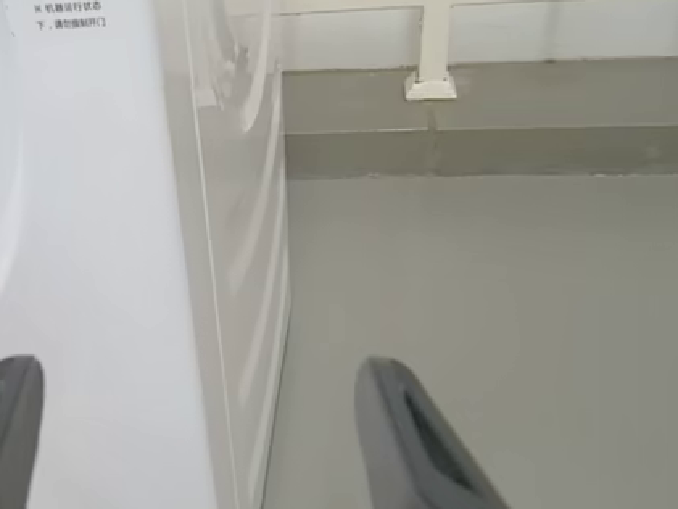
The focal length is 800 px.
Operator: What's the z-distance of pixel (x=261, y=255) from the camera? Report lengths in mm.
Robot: Roughly 645 mm.
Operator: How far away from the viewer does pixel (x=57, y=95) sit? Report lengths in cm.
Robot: Roughly 32.5 cm.
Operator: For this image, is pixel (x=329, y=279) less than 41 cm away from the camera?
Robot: No
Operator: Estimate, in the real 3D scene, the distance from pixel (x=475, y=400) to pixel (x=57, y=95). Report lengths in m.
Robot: Looks like 0.575 m.
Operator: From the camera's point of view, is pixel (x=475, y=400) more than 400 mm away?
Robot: Yes
